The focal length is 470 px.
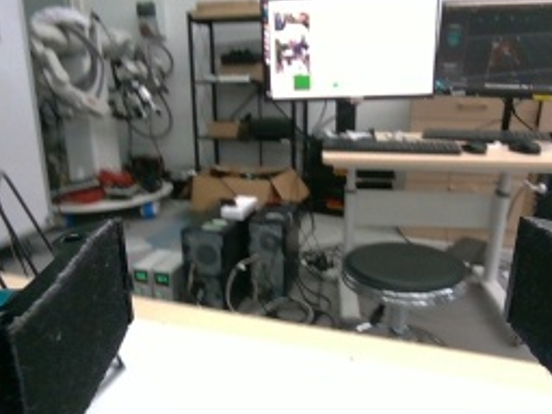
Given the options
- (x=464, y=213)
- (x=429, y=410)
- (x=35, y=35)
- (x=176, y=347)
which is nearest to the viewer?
(x=429, y=410)

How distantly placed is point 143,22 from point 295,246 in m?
2.28

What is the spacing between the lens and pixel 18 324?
62mm

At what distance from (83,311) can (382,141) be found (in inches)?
63.93

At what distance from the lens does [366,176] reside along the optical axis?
273.6 cm

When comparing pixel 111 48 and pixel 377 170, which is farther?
pixel 111 48

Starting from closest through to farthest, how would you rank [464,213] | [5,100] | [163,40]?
1. [464,213]
2. [5,100]
3. [163,40]

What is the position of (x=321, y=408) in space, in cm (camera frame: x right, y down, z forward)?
(3.7, 16.4, 37.6)

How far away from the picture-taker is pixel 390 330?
127.9 centimetres

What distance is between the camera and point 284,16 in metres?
1.69

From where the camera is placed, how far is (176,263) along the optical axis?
1880 millimetres

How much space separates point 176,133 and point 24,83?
1.37 meters

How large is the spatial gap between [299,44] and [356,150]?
464 mm

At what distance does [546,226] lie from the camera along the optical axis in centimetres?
9.2

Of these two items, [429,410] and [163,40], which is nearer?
[429,410]

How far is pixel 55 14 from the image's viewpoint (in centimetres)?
269.6

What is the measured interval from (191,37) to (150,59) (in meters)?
0.43

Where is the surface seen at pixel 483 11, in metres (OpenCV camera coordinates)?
(0.713, -0.668, 1.644)

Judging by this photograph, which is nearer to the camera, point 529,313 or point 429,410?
point 529,313

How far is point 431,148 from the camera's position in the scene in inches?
60.65

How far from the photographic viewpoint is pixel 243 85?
11.264 feet

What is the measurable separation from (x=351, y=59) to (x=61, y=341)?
173.9cm

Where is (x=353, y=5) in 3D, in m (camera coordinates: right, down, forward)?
(0.267, -0.691, 1.643)
